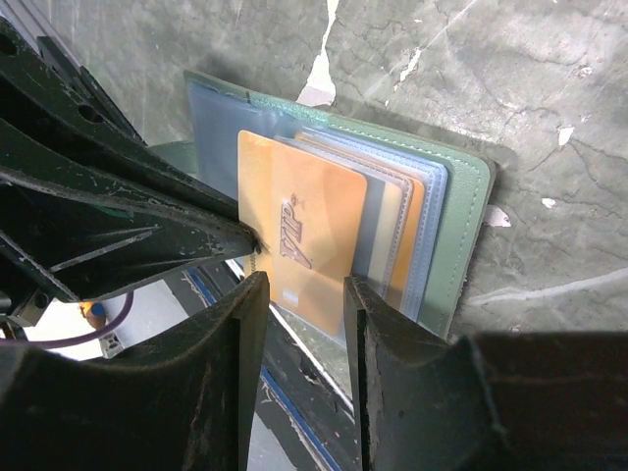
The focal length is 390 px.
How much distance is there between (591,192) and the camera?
0.310 feet

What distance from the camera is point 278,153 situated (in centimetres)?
14.3

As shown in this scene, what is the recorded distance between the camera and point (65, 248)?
0.512ft

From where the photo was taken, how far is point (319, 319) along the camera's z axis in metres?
0.178

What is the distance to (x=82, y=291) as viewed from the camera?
0.542ft

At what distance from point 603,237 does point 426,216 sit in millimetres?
46

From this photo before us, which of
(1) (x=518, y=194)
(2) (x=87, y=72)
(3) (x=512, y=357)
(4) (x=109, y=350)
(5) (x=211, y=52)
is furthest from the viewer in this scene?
(4) (x=109, y=350)

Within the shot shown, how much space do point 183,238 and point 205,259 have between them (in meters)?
0.014

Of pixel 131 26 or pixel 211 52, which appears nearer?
pixel 211 52

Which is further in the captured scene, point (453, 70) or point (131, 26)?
point (131, 26)

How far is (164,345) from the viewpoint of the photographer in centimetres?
7.9

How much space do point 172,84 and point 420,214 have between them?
0.594ft

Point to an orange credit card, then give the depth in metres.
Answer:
(304,226), 0.153 metres

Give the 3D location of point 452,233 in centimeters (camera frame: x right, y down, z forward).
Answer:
(4.0, 0.0, 11.8)

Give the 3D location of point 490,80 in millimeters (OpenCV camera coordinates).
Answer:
(45, -41, 103)

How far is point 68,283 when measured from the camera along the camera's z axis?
16.0 cm

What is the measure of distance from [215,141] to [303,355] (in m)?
0.128

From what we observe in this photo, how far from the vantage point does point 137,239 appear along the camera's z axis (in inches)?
6.18
